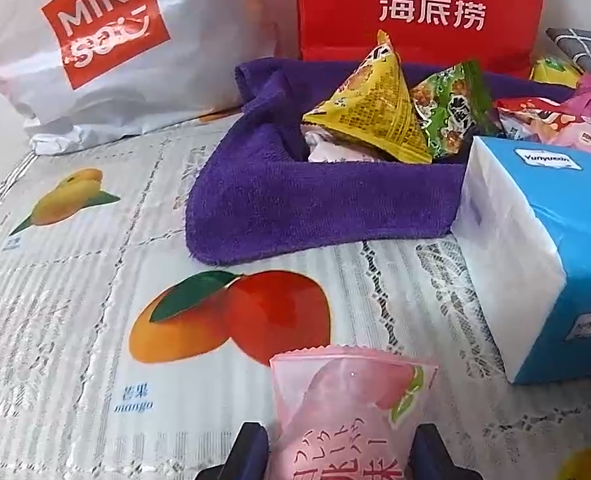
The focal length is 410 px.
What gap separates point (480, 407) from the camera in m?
0.12

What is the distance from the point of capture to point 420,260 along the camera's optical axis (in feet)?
0.58

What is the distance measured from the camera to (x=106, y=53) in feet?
0.89

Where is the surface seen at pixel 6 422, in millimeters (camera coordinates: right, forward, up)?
(-122, 124, -65)

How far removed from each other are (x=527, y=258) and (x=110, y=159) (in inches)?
11.41

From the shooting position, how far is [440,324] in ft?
0.49

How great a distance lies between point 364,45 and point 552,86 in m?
0.19

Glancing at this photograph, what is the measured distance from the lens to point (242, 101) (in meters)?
0.34

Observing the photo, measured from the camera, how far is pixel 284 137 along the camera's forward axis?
219 mm

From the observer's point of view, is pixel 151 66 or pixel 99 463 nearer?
pixel 99 463

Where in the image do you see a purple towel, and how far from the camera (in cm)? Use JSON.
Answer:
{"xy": [293, 195], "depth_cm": 17.6}

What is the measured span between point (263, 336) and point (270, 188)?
0.06 m

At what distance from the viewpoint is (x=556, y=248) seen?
0.10m

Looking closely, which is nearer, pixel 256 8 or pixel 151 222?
pixel 151 222

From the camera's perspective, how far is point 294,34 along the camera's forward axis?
0.41 m

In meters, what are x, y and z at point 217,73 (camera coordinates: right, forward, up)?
(-0.066, 0.313, 0.140)

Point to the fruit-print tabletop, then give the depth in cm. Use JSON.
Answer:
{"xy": [47, 334], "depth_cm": 15.9}

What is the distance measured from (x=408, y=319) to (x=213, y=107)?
0.26 metres

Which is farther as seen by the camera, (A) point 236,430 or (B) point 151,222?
(B) point 151,222
